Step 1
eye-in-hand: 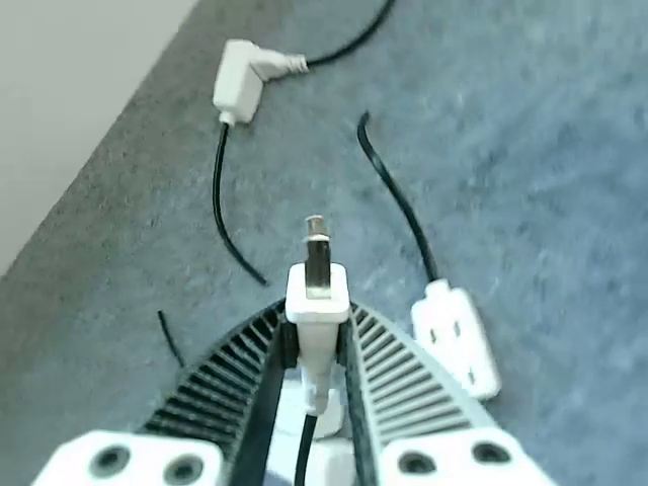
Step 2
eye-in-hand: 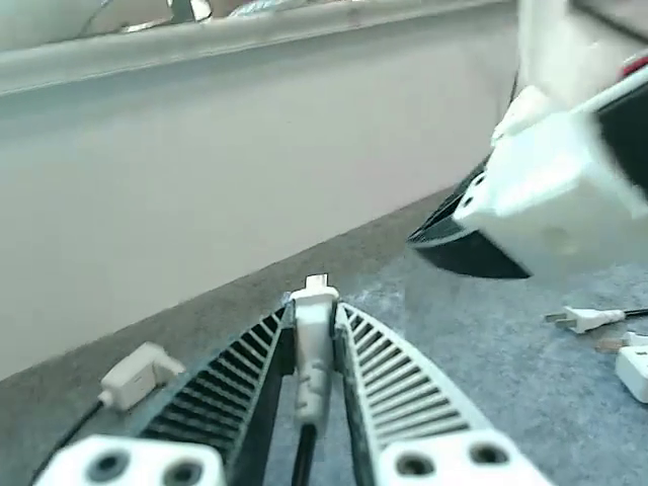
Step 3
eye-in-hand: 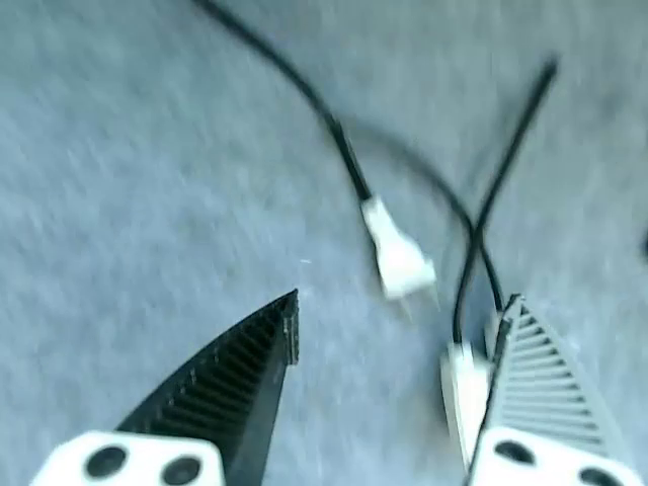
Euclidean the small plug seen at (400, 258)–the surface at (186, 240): 3.7 inches.
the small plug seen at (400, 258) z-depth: 7.8 inches.
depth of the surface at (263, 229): 7.8 inches.
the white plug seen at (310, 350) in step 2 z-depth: 4.9 inches.
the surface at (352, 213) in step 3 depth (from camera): 7.7 inches.
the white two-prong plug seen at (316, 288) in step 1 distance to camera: 4.7 inches.
